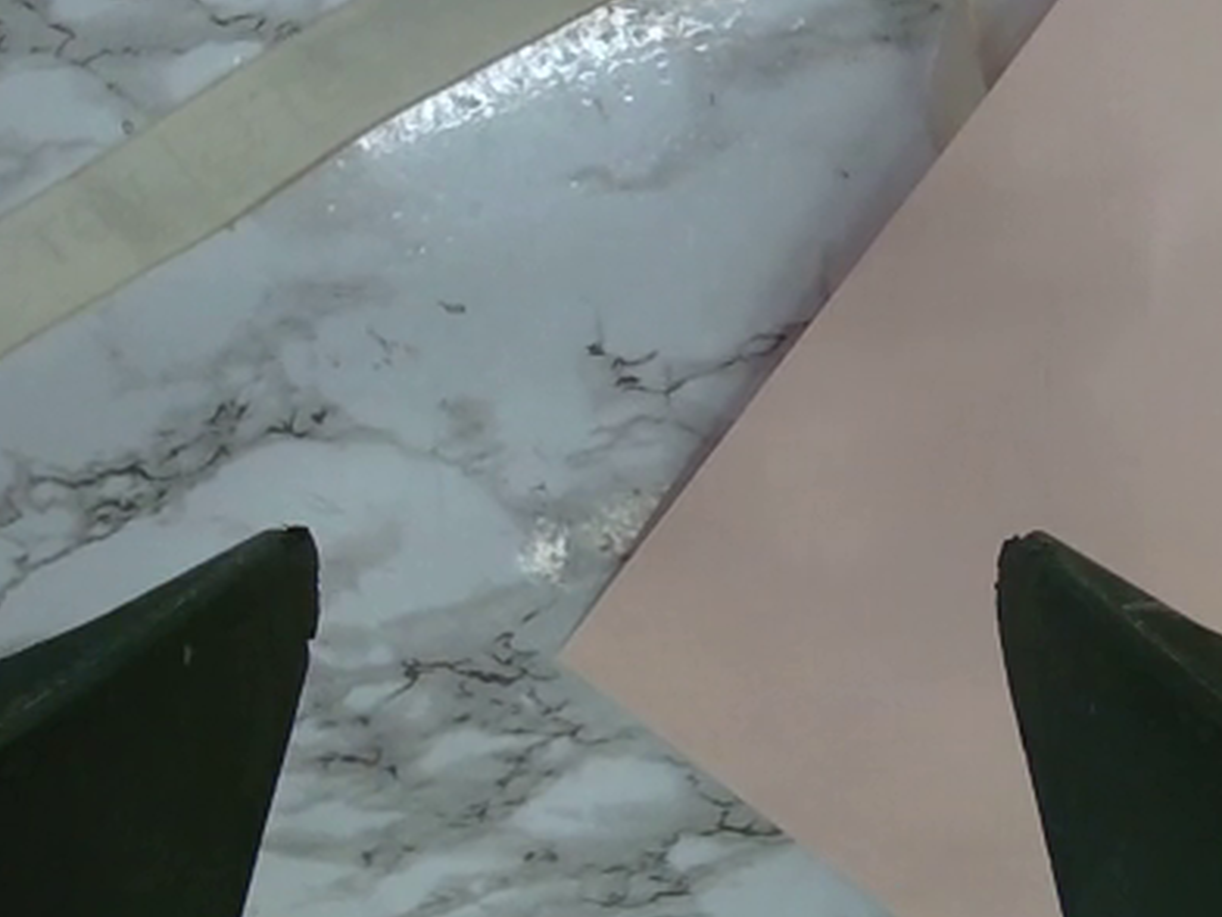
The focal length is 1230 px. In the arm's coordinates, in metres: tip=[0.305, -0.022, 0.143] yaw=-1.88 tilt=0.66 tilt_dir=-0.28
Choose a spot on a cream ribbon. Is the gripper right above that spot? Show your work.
Cream ribbon: at (322, 79)
Where the gripper would land: (687, 367)
Gap right in the picture ≈ -0.078 m
Gap up in the picture ≈ 0.063 m
Picture right, in the arm's axes = (cos(yaw), sin(yaw)) = (cos(-1.88), sin(-1.88)) = (-0.304, -0.953)
Picture up, in the arm's axes = (-sin(yaw), cos(yaw)) = (0.953, -0.304)
Move = gap right · picture right + gap up · picture up = -0.078 · (-0.304, -0.953) + 0.063 · (0.953, -0.304) = (0.084, 0.055) m
Target = tip + move = (0.305, -0.022) + (0.084, 0.055) = (0.389, 0.033) m
Distance to move = √(0.084² + 0.055²) = 0.100 m
Lined up (within 0.02 m)? 0.100 ≥ 0.02, so no
